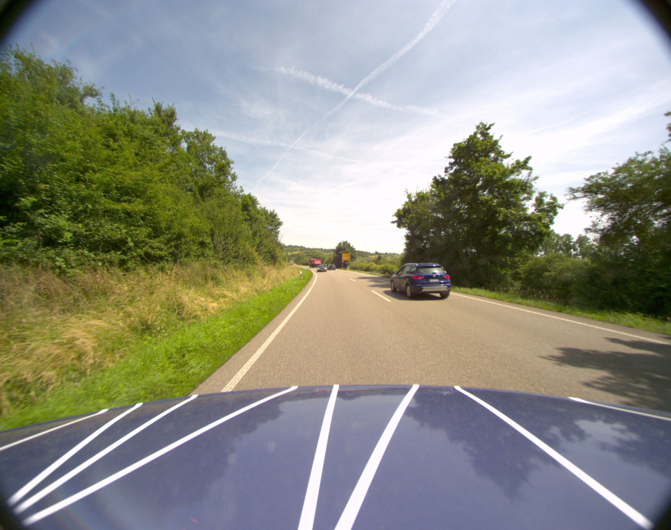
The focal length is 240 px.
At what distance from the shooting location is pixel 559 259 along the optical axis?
3246cm

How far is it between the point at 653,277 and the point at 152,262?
57.3ft

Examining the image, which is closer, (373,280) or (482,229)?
(482,229)

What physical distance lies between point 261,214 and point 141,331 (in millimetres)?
42984

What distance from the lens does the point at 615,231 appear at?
8585 mm

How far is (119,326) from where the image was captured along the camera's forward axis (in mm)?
5477

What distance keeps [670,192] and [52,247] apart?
16793 mm

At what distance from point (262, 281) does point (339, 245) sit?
55781mm

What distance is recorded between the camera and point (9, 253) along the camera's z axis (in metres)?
5.26

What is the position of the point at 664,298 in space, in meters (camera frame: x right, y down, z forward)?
(9.29, 0.87, 6.68)

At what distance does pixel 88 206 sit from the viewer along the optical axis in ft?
21.5

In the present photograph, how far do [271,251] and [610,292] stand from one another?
89.4ft

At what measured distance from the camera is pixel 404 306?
29.4 feet

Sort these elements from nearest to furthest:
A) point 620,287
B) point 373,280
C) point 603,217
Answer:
point 620,287 < point 603,217 < point 373,280

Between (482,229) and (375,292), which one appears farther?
(482,229)

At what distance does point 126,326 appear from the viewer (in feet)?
17.9

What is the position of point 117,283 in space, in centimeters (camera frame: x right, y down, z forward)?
(-696, 50, 746)

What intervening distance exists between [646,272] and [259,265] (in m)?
21.9

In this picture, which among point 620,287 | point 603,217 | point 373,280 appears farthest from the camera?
point 373,280

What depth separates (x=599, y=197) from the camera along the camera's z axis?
870 cm

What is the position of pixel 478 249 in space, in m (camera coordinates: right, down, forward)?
(8.66, -1.11, 14.37)

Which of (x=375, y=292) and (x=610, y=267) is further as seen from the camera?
(x=375, y=292)

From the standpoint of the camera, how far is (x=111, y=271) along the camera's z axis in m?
7.60
